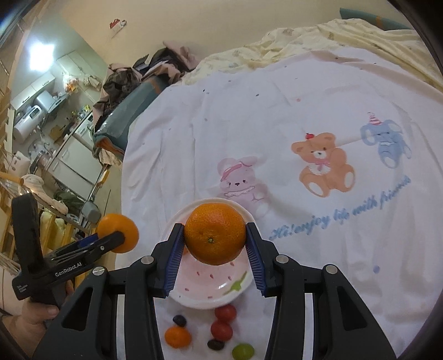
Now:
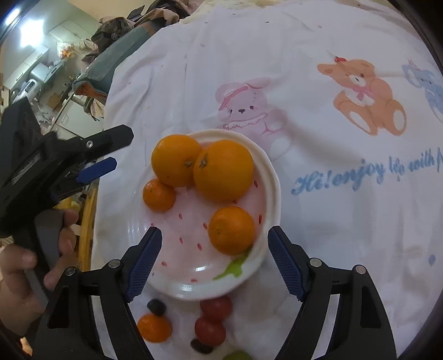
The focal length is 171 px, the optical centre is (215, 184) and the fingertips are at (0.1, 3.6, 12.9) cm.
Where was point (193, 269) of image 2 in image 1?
[208, 290]
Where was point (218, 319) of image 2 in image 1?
[227, 322]
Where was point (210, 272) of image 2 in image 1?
[220, 290]
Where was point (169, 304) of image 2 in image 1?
[189, 318]
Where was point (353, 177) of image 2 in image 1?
[307, 227]
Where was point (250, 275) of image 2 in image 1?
[245, 288]
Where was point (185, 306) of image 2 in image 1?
[202, 317]
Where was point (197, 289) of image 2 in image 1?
[213, 301]
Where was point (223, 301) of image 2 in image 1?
[230, 308]
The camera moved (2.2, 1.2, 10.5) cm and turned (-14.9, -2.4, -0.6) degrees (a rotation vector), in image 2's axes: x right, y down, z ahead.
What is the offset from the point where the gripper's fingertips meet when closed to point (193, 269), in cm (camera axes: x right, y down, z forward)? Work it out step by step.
Same point in image 1: (208, 290)
Lens distortion: too large to triangulate
Depth by eye ≈ 17.1 cm
Right of the camera ≈ -2.4 cm
Down from the camera ≈ 9.4 cm
Offset = (right, down, depth) − fingertips = (-2.4, 9.4, 17.1) − (0.1, 3.6, 12.9) = (-2.5, 5.8, 4.2) cm
Would closing now pinch that exact spot? no
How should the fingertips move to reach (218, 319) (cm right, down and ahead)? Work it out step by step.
Same point in image 1: (227, 322)
Lens distortion: too large to triangulate
Depth by eye ≈ 12.7 cm
Right of the camera ≈ 0.3 cm
Down from the camera ≈ 13.1 cm
Offset = (right, down, depth) − fingertips = (0.3, 13.1, 12.7) − (0.1, 3.6, 12.9) = (0.2, 9.5, -0.2) cm
Would closing now pinch that exact spot? no
